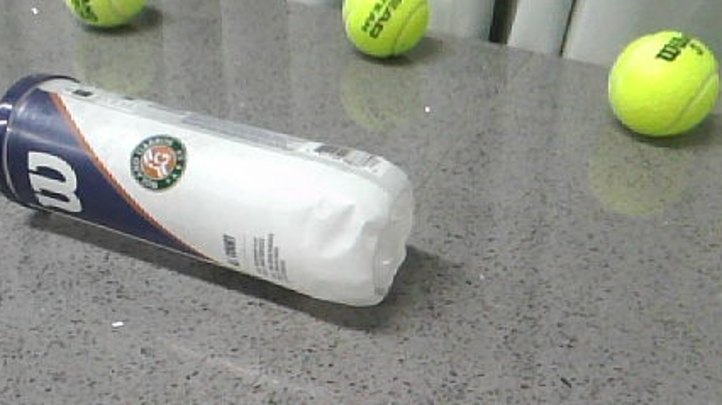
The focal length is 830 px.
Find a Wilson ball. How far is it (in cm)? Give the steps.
Pixel: (387, 11)
Edges: (343, 11), (427, 11)
Size in pixels = 427 − 343 = 84 px
True size ≈ 6.4 cm
Depth = focal length × true size / size in pixels = 830 × 6.4 / 84 = 63.2 cm
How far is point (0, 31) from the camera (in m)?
0.69
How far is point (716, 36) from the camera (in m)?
0.64
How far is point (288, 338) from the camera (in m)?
0.40
